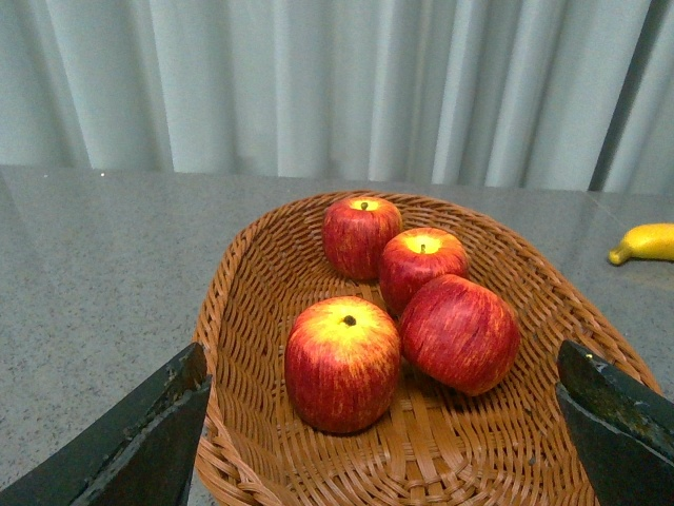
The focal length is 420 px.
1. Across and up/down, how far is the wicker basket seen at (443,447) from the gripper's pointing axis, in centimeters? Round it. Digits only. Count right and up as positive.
+5, -14
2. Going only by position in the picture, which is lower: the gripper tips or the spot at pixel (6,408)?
the spot at pixel (6,408)
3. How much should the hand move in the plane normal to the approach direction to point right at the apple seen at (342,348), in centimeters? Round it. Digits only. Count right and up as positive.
-1, -8
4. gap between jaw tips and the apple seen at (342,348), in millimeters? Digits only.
121
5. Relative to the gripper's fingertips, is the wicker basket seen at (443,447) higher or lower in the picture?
lower
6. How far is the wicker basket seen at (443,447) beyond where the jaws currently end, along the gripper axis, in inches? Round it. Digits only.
3
